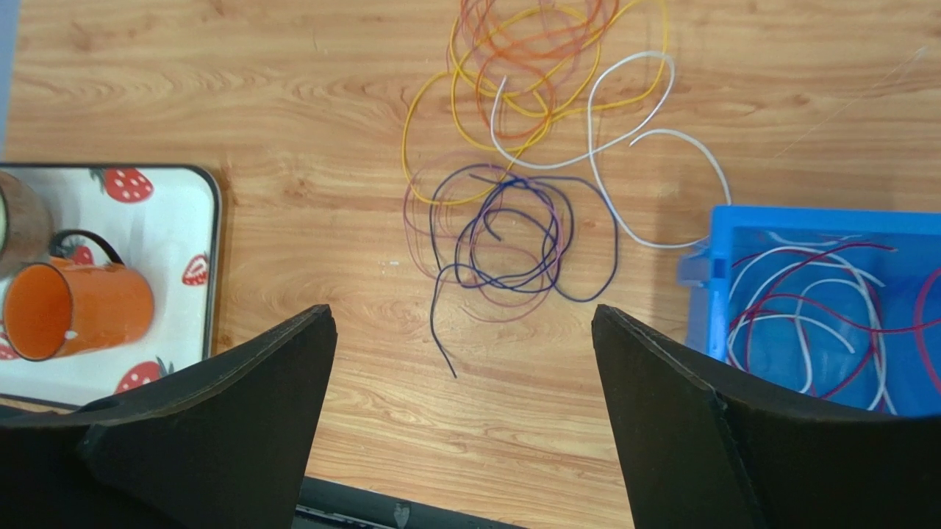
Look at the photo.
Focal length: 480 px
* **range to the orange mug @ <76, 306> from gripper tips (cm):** 43.5
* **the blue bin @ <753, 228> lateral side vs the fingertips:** right
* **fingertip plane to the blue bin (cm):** 11.0
